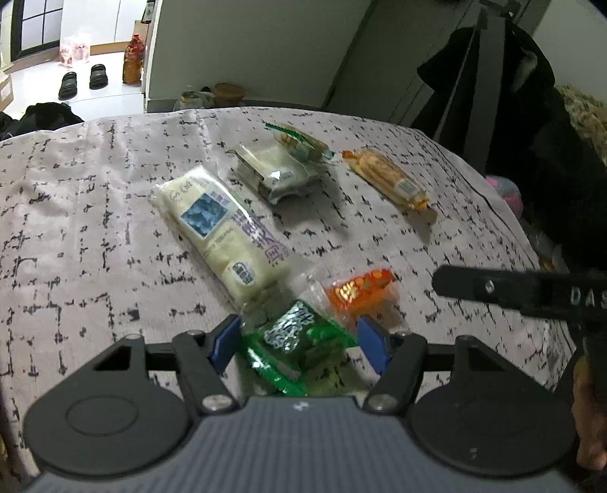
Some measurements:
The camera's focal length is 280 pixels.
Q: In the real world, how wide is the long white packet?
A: In reality, the long white packet is 4.1 centimeters wide.
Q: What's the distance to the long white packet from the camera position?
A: The long white packet lies at roughly 15.9 centimeters from the camera.
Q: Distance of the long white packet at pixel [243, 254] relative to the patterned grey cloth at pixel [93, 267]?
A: The distance from the patterned grey cloth at pixel [93, 267] to the long white packet at pixel [243, 254] is 10.9 centimeters.
